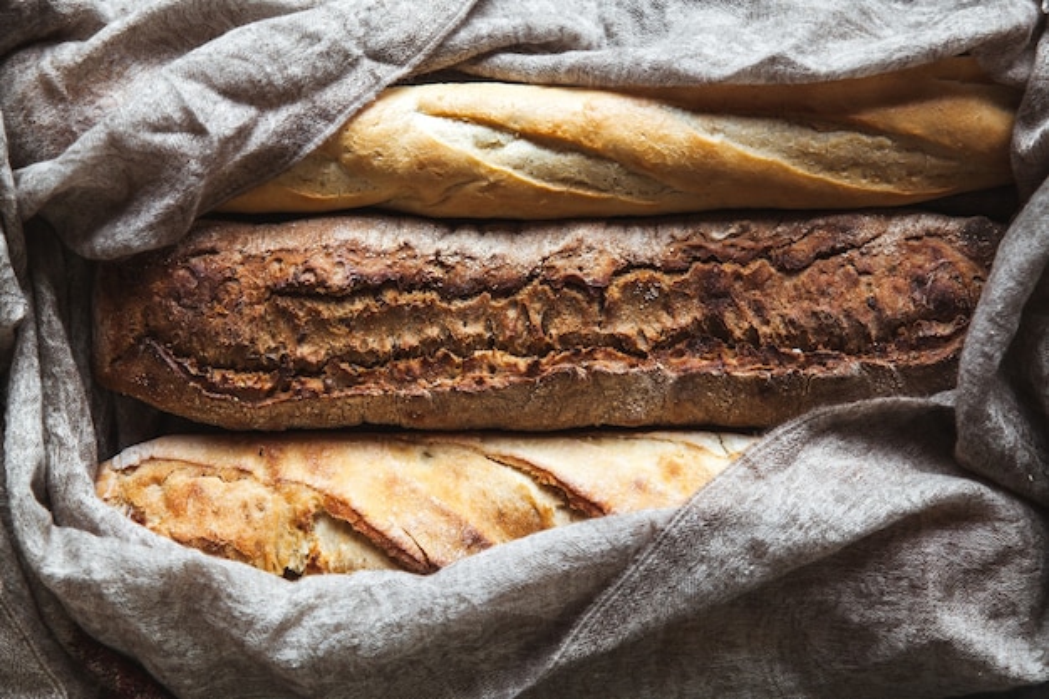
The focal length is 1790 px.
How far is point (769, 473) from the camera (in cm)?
72.1
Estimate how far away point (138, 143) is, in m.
0.724
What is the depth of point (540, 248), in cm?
75.7
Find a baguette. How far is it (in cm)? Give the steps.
Pixel: (543, 319)
Endpoints: (101, 332), (972, 305)
Apparent size = √((972 − 101)² + (332 − 305)²) = 871 px
True size ≈ 36.8 cm
Distance = focal length × true size / apparent size = 1790 × 36.8 / 871 = 75.6 cm
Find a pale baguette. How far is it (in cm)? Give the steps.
Pixel: (659, 146)
Endpoints: (223, 207), (1007, 133)
Apparent size = √((1007 − 223)² + (207 − 133)²) = 787 px
True size ≈ 32.8 cm
Distance = focal length × true size / apparent size = 1790 × 32.8 / 787 = 74.6 cm
